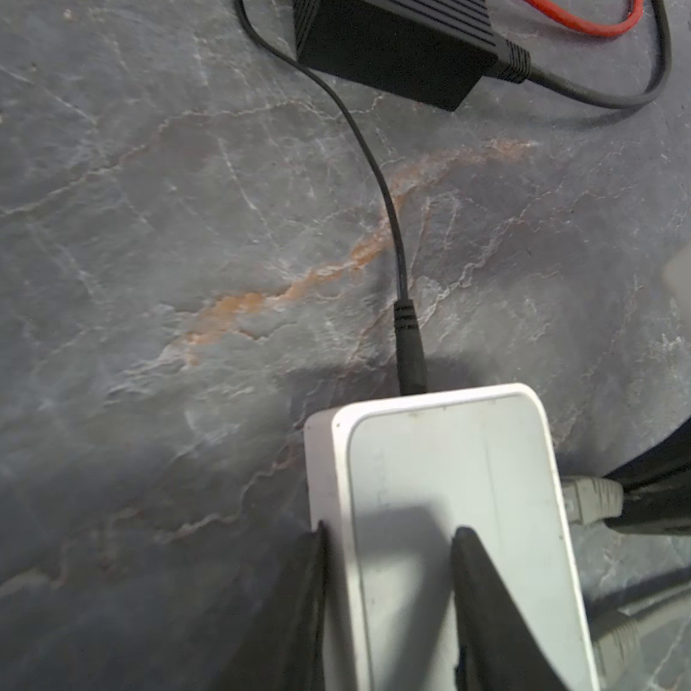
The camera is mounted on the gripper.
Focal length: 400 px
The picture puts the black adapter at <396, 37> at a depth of 131 mm.
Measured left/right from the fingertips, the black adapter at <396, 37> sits 7 mm right.
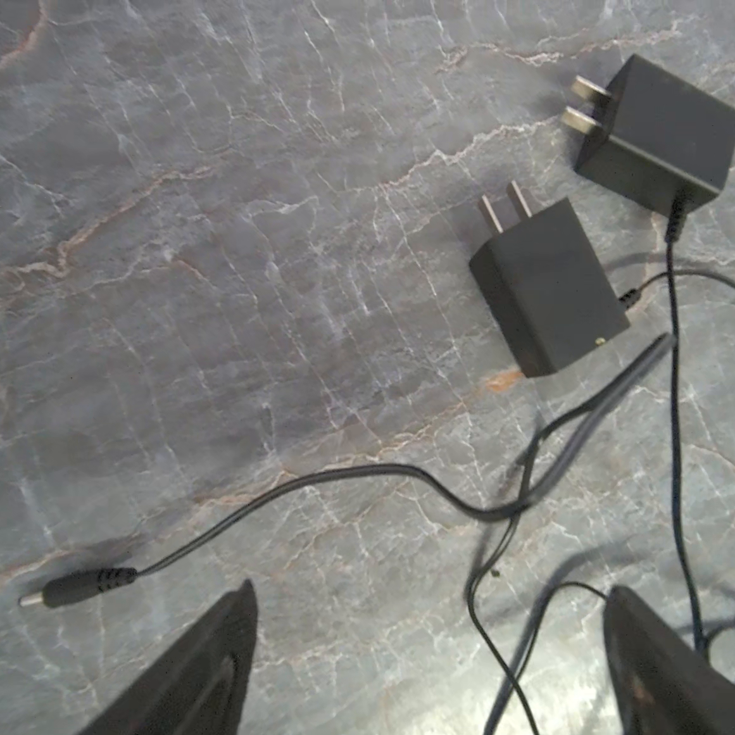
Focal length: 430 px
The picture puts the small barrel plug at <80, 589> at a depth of 140 mm.
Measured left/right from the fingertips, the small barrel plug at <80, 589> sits 110 mm left.
